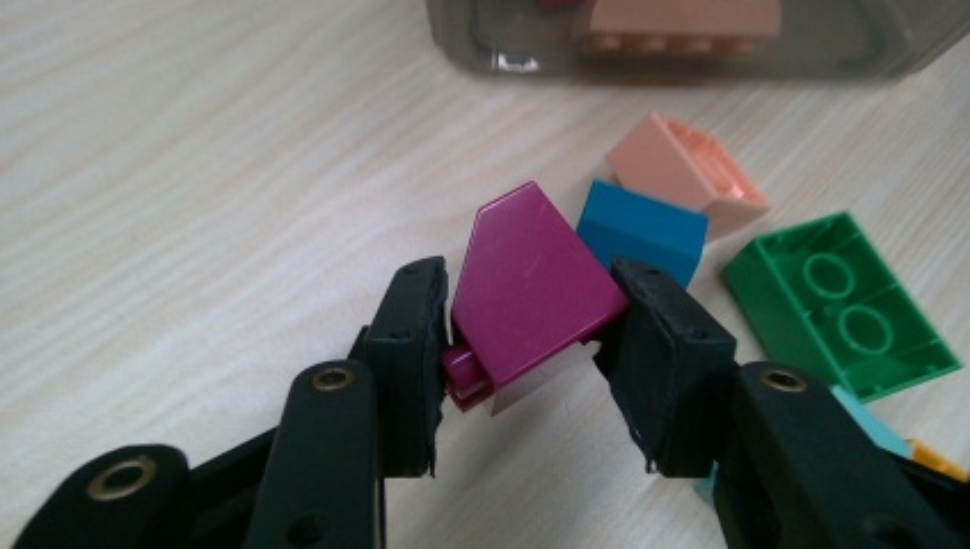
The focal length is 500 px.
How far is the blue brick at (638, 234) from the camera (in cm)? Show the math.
Actual size ≈ 3.2 cm
Opposite edges: (582, 216), (702, 256)
Apparent size = √((702 - 582)² + (256 - 216)²) = 126 px
Depth = focal length · actual size / apparent size = 500 · 3.2 / 126 = 12.7 cm
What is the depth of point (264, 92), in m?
0.184
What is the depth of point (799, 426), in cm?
6.1
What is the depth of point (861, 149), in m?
0.181
